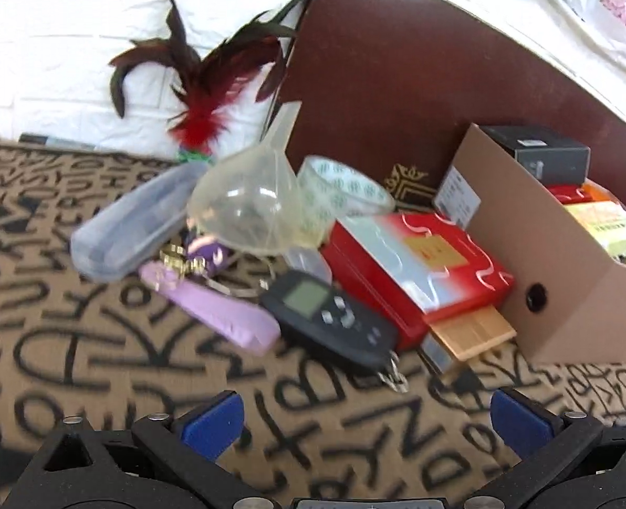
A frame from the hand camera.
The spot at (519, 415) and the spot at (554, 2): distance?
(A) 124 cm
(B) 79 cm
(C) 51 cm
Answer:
C
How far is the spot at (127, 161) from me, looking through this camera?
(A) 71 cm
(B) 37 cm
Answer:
B
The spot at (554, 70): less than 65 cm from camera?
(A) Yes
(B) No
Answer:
A
